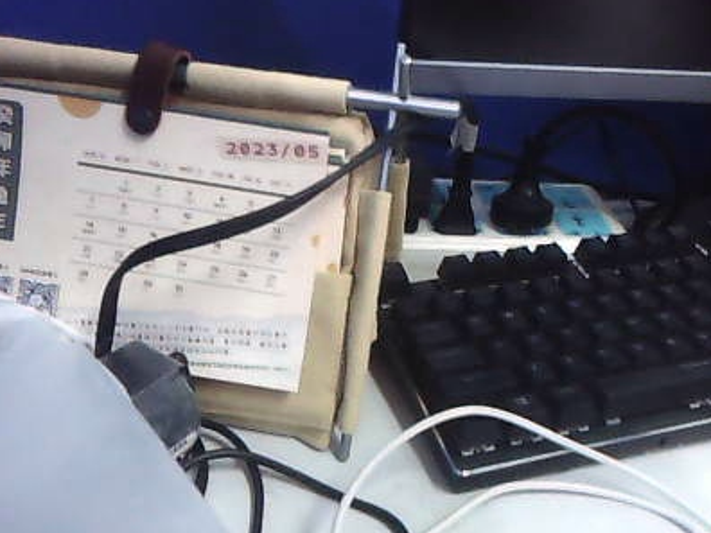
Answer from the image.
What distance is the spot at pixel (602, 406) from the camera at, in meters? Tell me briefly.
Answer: Around 0.361 m.
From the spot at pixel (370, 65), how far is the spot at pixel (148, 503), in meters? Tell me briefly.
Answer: Just about 0.365 m.
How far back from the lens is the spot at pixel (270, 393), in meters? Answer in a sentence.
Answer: That's 0.363 m.
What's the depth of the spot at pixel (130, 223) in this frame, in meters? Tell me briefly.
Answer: Looks like 0.363 m.
